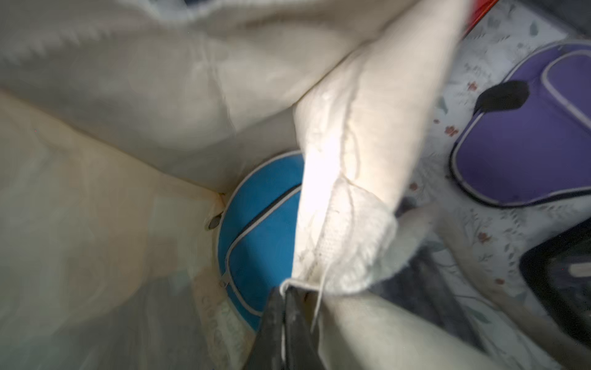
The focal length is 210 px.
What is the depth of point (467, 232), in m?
0.26
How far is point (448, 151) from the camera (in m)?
0.30
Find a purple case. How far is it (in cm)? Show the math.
Position in the image: (518, 154)
Edge pixels: (519, 63), (519, 207)
Span in pixels = 207 - 63 = 144 px
Physical span ~ 19.8 cm
Depth = focal length * physical span / span in pixels = 210 * 19.8 / 144 = 28.9 cm
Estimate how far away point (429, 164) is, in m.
0.29
